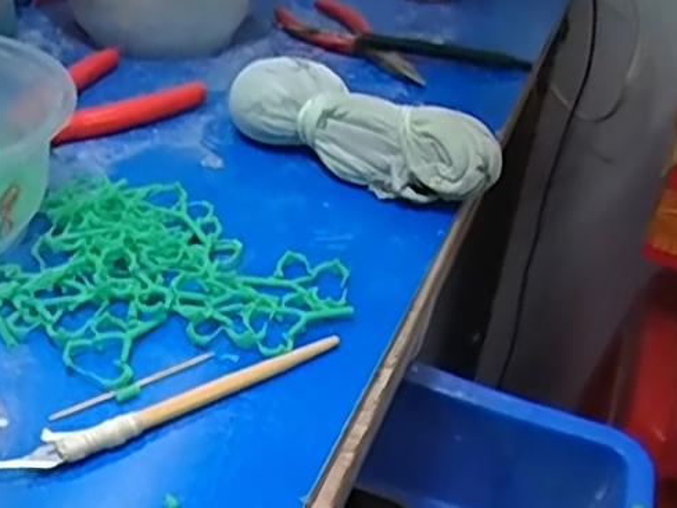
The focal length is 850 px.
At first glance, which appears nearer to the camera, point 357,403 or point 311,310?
point 357,403

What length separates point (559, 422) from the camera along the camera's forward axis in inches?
15.09

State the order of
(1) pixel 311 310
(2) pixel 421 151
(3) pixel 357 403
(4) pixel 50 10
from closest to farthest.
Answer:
(3) pixel 357 403, (1) pixel 311 310, (2) pixel 421 151, (4) pixel 50 10

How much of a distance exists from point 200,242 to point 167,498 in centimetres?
12.5

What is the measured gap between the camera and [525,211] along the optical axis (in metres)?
0.899

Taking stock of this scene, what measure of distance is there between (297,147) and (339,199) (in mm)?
39

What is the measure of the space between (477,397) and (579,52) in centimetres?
52.1

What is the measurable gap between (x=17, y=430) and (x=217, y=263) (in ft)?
0.338

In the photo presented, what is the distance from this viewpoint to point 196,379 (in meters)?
0.297

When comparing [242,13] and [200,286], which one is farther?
[242,13]

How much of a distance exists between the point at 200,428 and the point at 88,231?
0.108 meters

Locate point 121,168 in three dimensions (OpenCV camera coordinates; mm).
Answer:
(-103, -41, 403)

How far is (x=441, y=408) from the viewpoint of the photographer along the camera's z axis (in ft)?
1.306

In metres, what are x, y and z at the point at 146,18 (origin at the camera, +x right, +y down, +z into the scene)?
(-0.108, -0.132, 0.478)

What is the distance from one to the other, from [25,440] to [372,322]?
13.0cm

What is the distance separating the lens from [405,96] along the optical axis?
50.2 cm

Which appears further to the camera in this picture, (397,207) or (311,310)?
(397,207)

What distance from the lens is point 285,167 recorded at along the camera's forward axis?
0.422 meters

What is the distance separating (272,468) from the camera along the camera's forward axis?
267mm

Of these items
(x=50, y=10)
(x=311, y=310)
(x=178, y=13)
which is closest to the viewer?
(x=311, y=310)

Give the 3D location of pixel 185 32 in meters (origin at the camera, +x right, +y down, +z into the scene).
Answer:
(-0.088, -0.127, 0.485)

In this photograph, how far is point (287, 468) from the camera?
0.269 meters

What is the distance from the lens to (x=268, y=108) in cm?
41.0
